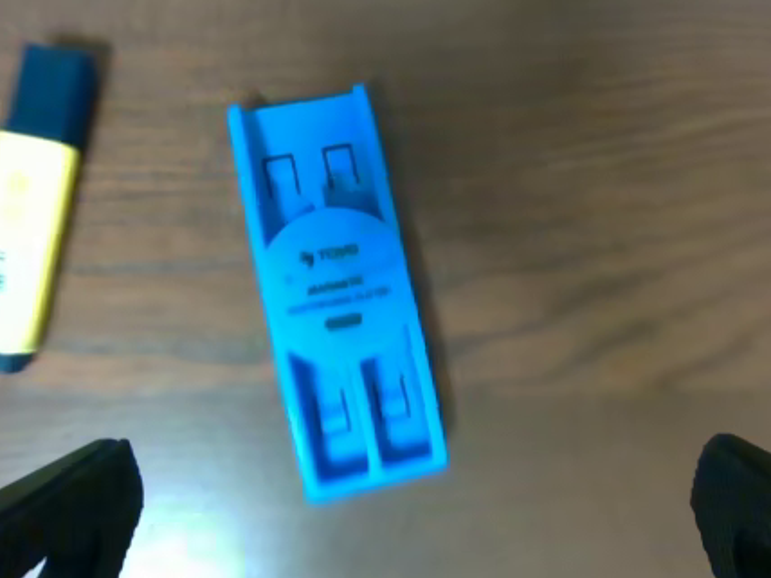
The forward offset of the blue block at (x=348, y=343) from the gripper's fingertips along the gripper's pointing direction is 98 millimeters.
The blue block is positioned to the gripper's left.
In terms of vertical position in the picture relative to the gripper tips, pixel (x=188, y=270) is further up.
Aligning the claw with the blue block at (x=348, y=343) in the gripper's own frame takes 22 millimeters to the left and 35 millimeters down.
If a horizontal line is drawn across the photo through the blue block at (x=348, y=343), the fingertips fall below it.
